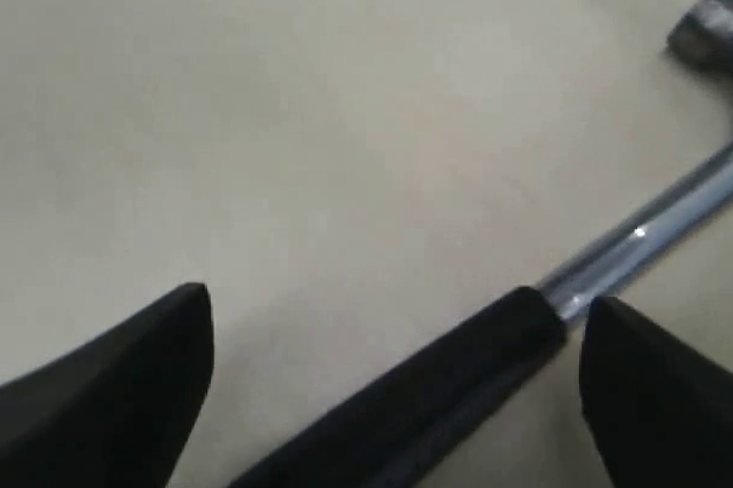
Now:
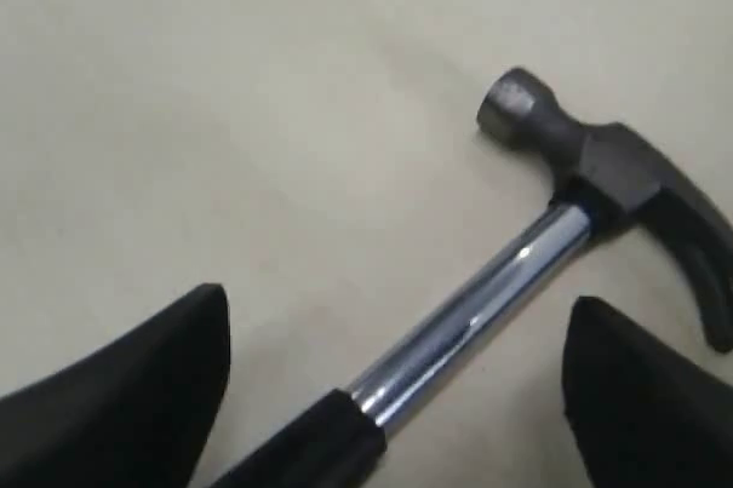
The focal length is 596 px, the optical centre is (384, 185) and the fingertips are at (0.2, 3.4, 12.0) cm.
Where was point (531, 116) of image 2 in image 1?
out of view
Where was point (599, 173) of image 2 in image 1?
out of view
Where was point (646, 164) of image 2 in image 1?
out of view
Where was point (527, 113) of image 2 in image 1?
[731, 35]
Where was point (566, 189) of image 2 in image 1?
out of view
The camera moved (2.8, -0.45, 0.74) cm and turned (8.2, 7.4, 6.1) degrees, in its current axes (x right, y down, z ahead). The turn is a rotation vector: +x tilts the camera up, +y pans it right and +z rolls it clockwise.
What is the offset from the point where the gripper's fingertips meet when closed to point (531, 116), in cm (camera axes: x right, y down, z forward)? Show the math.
Same point in image 1: out of view, so can't triangulate
Estimated depth ≈ 17.8 cm
Right of the camera = (x - centre x) * depth / focal length = (531 - 384) * 17.8 / 596 = 4.4 cm
Down from the camera = (y - centre y) * depth / focal length = (116 - 185) * 17.8 / 596 = -2.1 cm
From the fingertips = (right, down, depth) - fingertips = (4.4, -2.1, 17.8) - (0.2, 3.4, 12.0) = (4.2, -5.5, 5.8) cm
Is that point where the fingertips would close? no
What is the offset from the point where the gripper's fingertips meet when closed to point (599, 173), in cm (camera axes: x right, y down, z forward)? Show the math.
Same point in image 1: out of view, so can't triangulate
Estimated depth ≈ 16.5 cm
Right of the camera = (x - centre x) * depth / focal length = (599 - 384) * 16.5 / 596 = 6.0 cm
Down from the camera = (y - centre y) * depth / focal length = (173 - 185) * 16.5 / 596 = -0.3 cm
From the fingertips = (right, down, depth) - fingertips = (6.0, -0.3, 16.5) - (0.2, 3.4, 12.0) = (5.8, -3.7, 4.5) cm
Is that point where the fingertips would close? no
